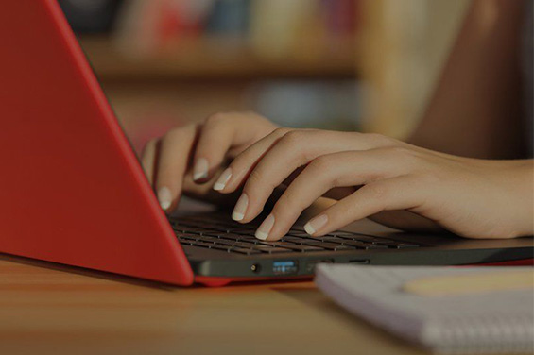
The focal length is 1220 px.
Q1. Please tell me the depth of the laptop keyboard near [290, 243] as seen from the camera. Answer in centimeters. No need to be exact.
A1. 61

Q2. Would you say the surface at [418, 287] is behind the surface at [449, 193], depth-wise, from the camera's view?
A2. No.

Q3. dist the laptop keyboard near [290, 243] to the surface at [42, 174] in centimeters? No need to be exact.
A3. 13

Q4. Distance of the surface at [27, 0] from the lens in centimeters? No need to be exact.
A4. 54

